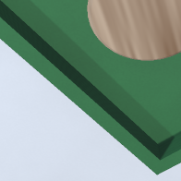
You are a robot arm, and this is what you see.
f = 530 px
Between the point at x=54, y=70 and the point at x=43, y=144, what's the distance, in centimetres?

Approximately 5.0 cm.

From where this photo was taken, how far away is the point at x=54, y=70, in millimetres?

The depth is 184 mm.

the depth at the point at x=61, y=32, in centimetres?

It's 18.3 cm away.

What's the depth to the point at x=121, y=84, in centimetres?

The depth is 19.6 cm.

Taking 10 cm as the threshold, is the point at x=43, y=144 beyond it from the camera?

Yes.

